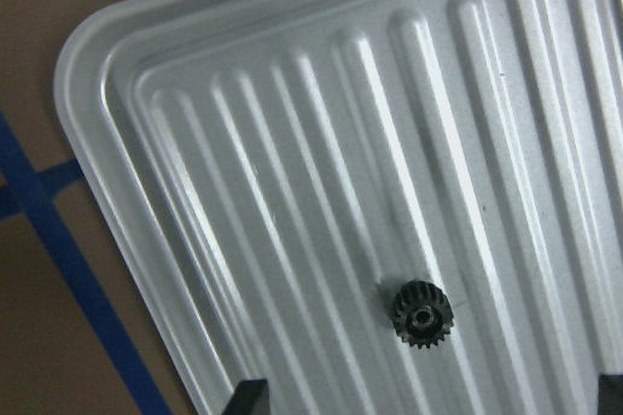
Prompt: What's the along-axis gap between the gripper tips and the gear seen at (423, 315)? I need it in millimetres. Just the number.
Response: 41

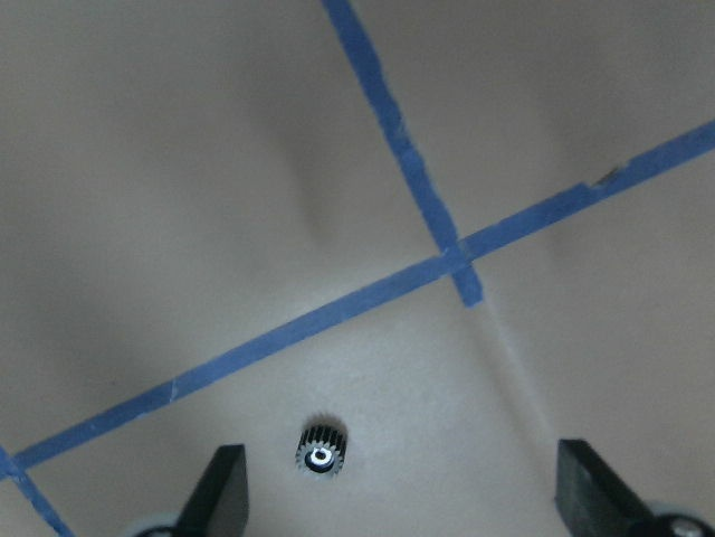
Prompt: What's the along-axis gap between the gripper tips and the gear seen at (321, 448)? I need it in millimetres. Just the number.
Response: 70

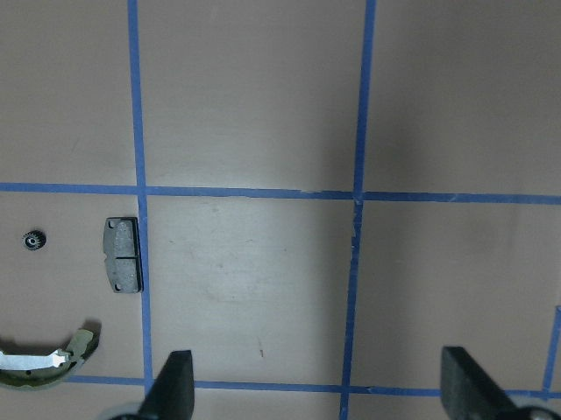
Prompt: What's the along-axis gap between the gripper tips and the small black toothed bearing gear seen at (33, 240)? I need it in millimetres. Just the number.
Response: 296

